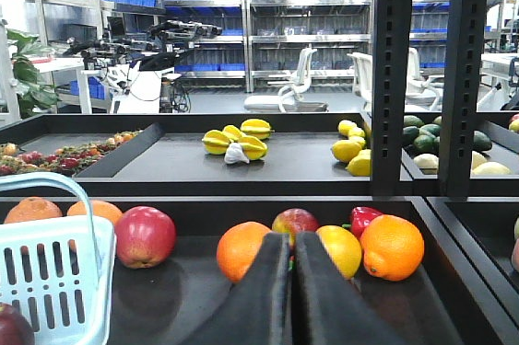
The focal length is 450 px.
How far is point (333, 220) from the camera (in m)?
0.824
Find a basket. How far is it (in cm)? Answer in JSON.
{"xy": [59, 286], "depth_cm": 53.9}
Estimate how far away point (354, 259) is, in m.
0.654
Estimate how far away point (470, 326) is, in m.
0.527
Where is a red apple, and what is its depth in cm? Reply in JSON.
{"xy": [293, 221], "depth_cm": 74.2}
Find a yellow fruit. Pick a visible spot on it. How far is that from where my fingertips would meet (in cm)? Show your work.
Where the fingertips would meet: at (292, 267), depth ~ 12.0 cm
Yellow fruit: at (346, 148), depth ~ 122.2 cm
Ahead = object depth - fingertip depth = 122.2 - 12.0 = 110.2 cm
Right of the fingertips ~ 14.5 cm
Down from the fingertips ~ -4.4 cm
Distance = sqrt(ahead**2 + right**2 + down**2) = sqrt(110.2**2 + 14.5**2 + (-4.4)**2) = 111.2 cm
